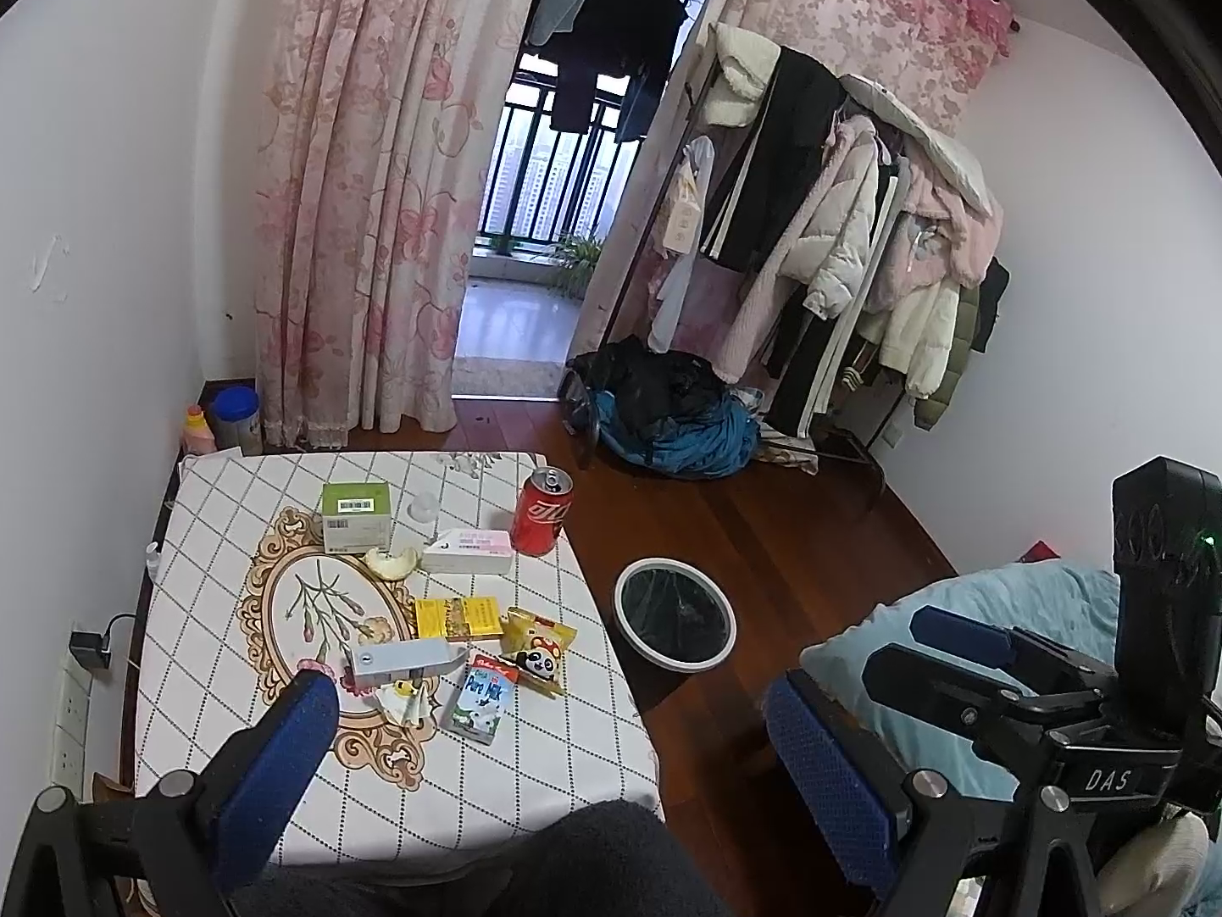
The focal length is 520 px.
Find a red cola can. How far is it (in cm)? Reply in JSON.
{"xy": [542, 511], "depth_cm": 65.6}
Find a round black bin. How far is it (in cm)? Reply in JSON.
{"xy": [682, 668], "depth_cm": 84.3}
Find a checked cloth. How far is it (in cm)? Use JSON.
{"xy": [208, 624], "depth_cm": 50.0}
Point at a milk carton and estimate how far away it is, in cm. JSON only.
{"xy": [480, 700], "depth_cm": 50.6}
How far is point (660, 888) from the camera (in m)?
0.351
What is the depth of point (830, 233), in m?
1.098
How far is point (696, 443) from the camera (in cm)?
157.8
